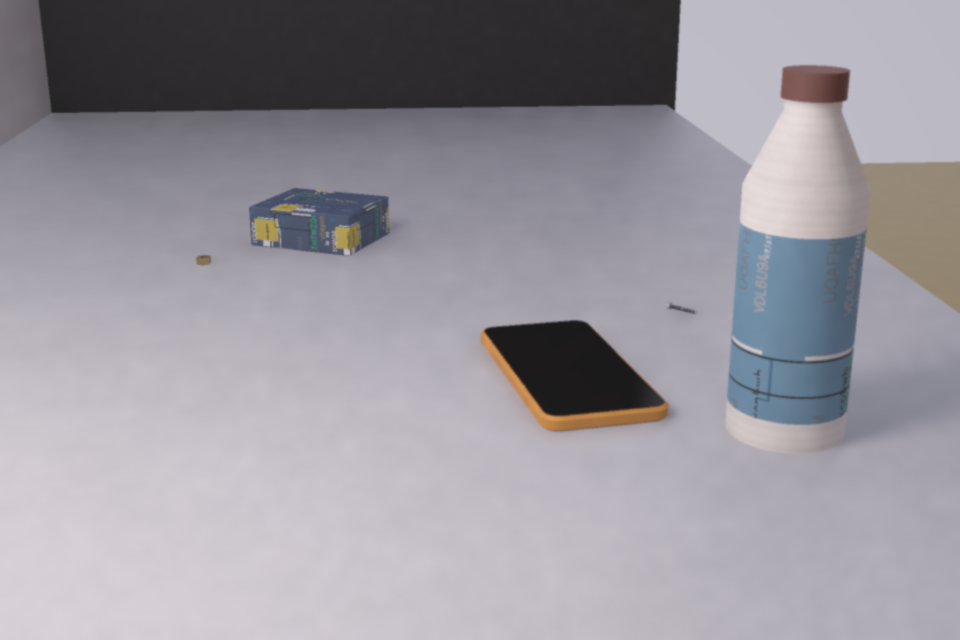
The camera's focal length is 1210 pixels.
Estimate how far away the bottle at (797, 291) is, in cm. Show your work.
Actual span ≈ 18.3 cm
Edge pixels: (784, 452), (816, 65)
Apparent span = √((816 − 784)² + (452 − 65)²) = 388 px
Distance from the camera = focal length × actual span ÷ apparent span = 1210 × 18.3 ÷ 388 = 57.1 cm
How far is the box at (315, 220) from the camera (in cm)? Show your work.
Actual span ≈ 10.8 cm
Edge pixels: (249, 215), (388, 227)
Apparent span = √((388 − 249)² + (227 − 215)²) = 140 px
Distance from the camera = focal length × actual span ÷ apparent span = 1210 × 10.8 ÷ 140 = 93.3 cm
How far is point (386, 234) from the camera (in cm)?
96.4
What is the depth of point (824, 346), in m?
0.568
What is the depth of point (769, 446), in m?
0.587
